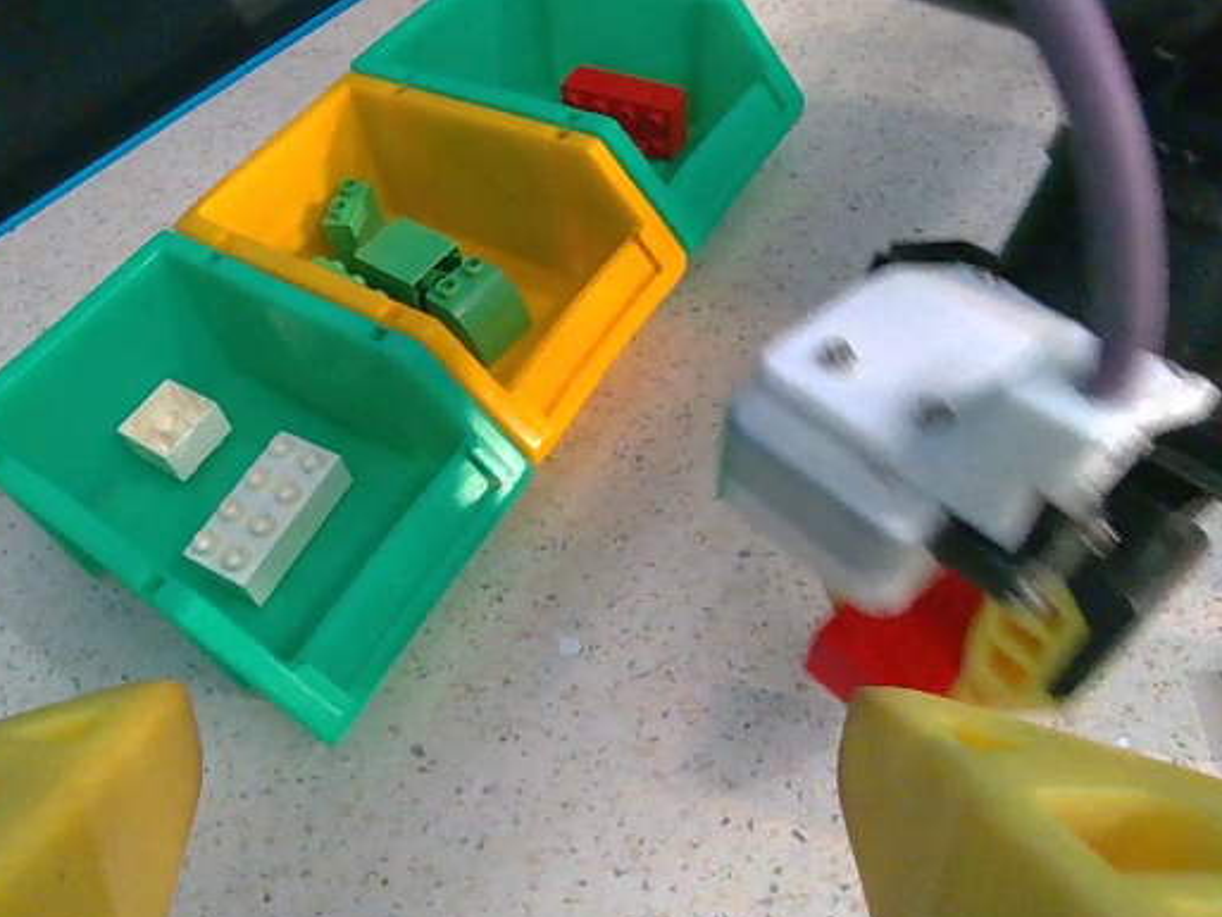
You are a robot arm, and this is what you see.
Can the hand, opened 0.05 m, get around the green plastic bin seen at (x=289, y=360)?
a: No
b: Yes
a
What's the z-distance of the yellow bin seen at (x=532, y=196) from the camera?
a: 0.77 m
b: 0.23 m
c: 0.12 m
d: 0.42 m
d
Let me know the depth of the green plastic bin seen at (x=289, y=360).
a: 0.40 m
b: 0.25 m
a
